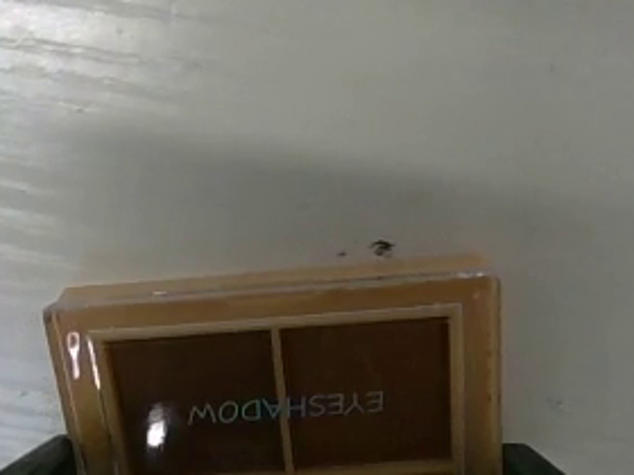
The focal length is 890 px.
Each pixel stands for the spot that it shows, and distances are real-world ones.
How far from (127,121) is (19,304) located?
0.034 m

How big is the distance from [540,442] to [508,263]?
0.033 m

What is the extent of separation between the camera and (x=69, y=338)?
133 millimetres

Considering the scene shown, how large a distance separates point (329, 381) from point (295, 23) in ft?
0.170

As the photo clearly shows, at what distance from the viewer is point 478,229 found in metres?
0.139

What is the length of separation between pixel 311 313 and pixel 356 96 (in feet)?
0.106

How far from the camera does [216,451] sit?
13.5cm

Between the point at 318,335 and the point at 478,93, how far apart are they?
43 millimetres

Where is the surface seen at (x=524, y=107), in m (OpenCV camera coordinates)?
(0.031, -0.019, 0.134)

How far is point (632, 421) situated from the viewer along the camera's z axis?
0.487 feet

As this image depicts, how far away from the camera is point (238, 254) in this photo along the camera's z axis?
0.139 meters

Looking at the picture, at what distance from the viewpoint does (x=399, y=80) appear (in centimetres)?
13.3

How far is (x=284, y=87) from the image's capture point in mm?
133

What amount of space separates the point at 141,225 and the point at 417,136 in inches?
1.73

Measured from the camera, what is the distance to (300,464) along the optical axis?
0.444 ft

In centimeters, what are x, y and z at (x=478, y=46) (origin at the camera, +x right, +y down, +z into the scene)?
(2.3, -2.7, 13.2)

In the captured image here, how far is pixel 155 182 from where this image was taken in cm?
13.6

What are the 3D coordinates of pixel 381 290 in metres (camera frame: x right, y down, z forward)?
(0.009, 0.008, 0.129)
